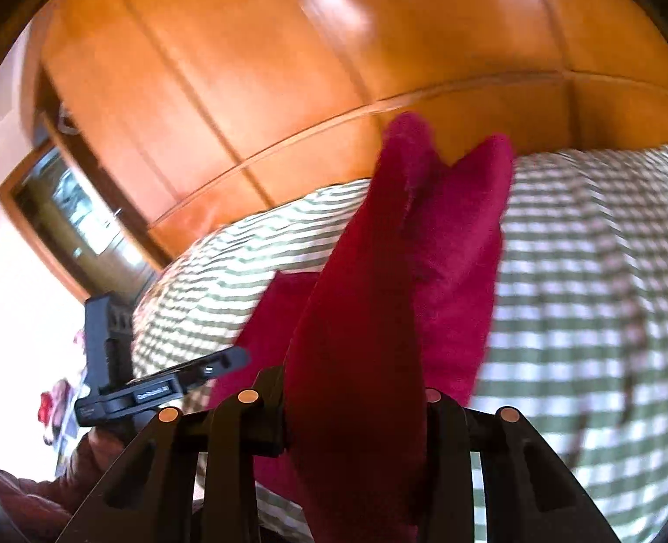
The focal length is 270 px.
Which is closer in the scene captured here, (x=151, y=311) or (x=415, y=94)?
(x=415, y=94)

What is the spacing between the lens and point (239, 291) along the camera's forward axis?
18.71 inches

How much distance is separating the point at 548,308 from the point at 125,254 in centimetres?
392.4

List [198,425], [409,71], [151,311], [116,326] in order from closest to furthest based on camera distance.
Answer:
[198,425] < [116,326] < [409,71] < [151,311]

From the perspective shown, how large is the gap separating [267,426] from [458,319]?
187 mm

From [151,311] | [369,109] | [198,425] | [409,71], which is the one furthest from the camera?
[151,311]

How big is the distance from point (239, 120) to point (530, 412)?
73.5cm

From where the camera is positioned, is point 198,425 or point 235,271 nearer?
point 198,425

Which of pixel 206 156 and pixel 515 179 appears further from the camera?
pixel 206 156

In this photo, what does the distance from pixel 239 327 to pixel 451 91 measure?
0.544m

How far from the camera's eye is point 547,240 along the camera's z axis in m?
0.228

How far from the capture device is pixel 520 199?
11.13 inches

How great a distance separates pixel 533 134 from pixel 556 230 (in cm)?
27.5

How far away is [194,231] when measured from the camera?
992mm

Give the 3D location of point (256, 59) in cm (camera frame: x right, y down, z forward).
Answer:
(-16.7, -45.1, 42.5)

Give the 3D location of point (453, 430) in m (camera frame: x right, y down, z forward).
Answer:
(0.032, 0.042, 0.058)

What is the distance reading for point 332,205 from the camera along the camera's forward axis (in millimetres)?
528

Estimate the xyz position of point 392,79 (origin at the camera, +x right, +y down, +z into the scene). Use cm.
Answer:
(10.3, -35.2, 39.4)

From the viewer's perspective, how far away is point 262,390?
8.4 cm

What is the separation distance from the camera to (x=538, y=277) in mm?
206

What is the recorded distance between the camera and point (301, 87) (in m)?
0.459

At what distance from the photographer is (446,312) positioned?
0.211 metres

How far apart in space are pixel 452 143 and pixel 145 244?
1.733m
